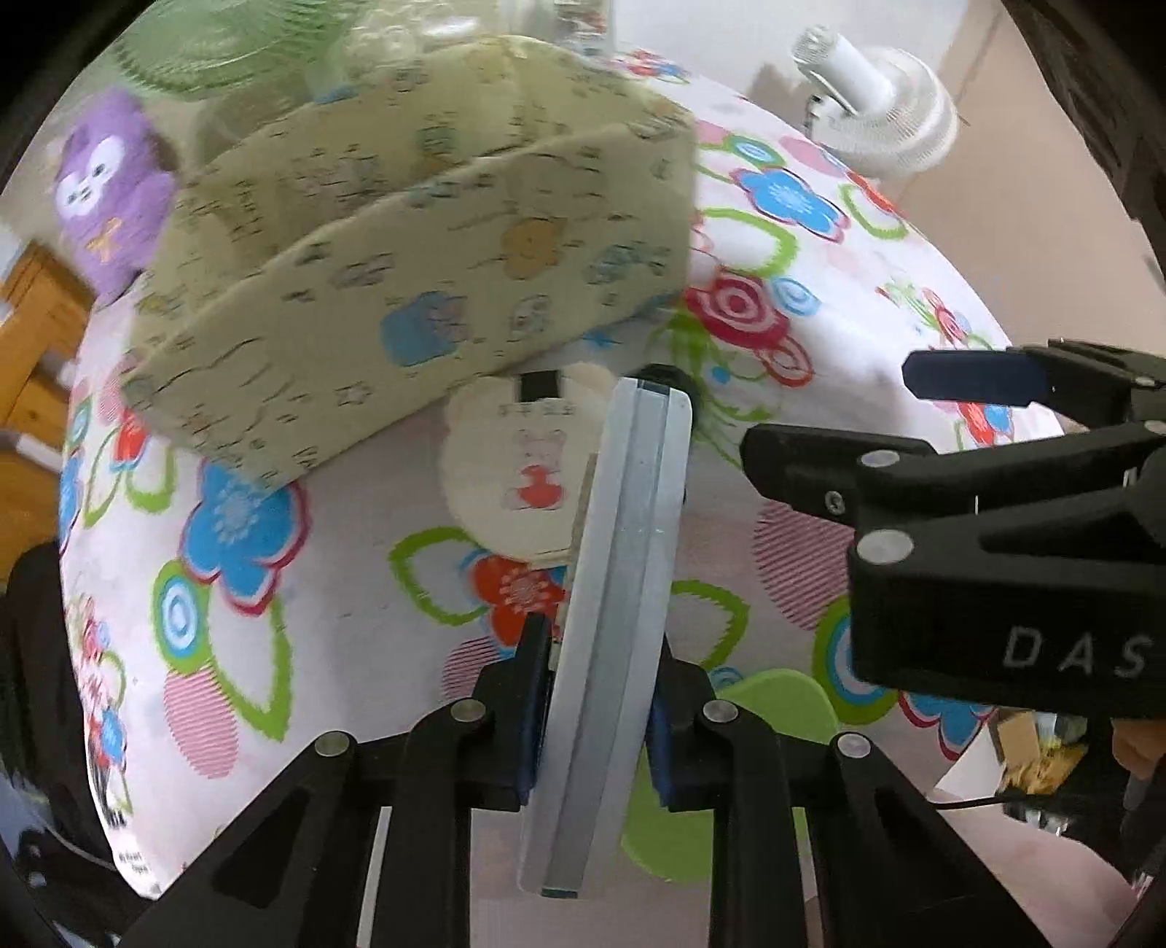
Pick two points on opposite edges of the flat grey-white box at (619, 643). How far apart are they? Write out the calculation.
Real span ≈ 1.9 cm
Edge pixels: (563, 632), (660, 652)
Apparent span = √((660 − 563)² + (652 − 632)²) = 99 px
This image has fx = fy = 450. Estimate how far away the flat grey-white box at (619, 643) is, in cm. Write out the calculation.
Depth = focal length × real span / apparent span = 450 × 1.9 / 99 = 8.6 cm
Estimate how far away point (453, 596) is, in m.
0.155
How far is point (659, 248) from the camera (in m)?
0.142
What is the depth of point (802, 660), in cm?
15.1
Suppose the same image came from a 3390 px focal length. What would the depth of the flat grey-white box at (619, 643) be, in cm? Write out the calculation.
Depth = focal length × real span / apparent span = 3390 × 1.9 / 99 = 65.1 cm
